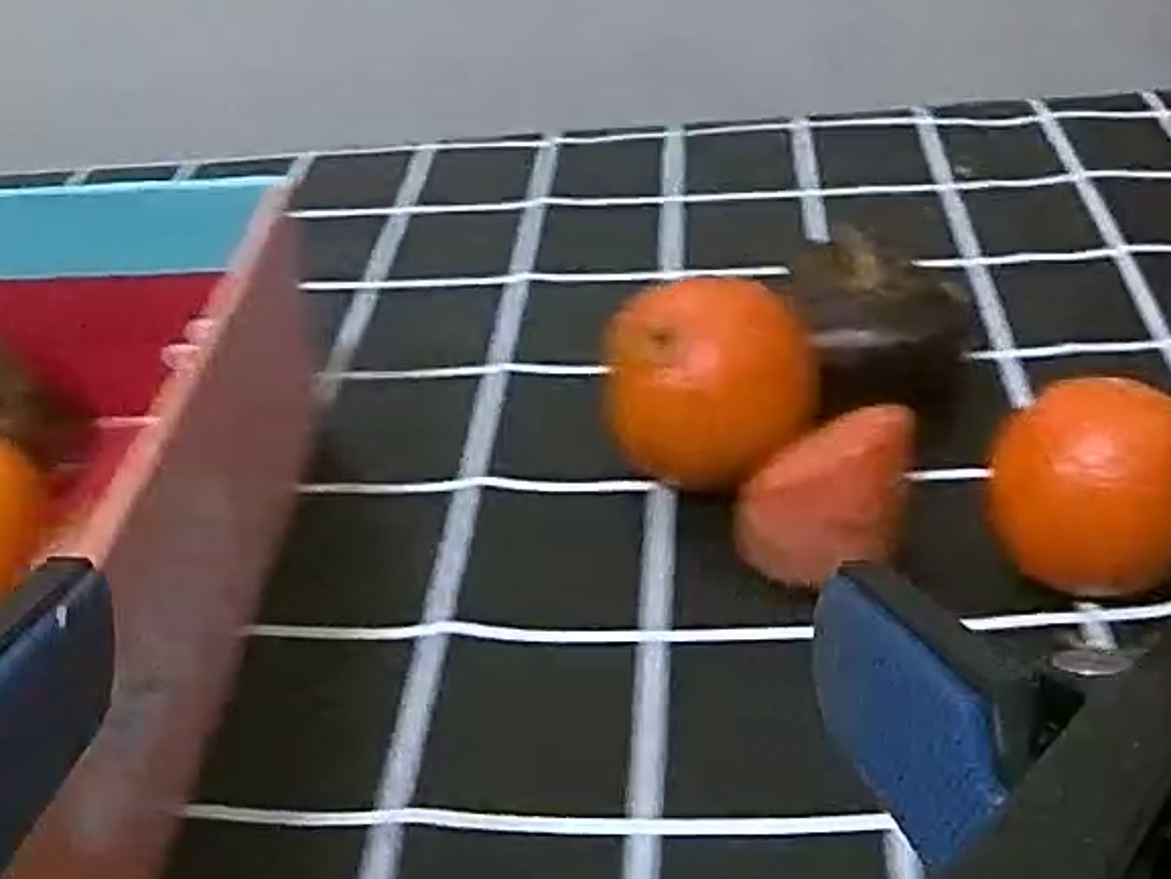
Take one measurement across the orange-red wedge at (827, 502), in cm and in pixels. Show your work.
Actual size: about 3.4 cm
Endpoints: (734, 539), (910, 471)
Size in the image = sqrt((910 - 734)^2 + (539 - 471)^2) = 189 px
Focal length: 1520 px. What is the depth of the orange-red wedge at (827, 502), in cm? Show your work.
Distance from the camera = focal length * actual size / size in the image = 1520 * 3.4 / 189 = 27.3 cm
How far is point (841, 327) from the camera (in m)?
0.300
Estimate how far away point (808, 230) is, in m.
0.396
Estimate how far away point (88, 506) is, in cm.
30.7
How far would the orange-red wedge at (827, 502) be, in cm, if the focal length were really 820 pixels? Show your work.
Distance from the camera = focal length * actual size / size in the image = 820 * 3.4 / 189 = 14.8 cm
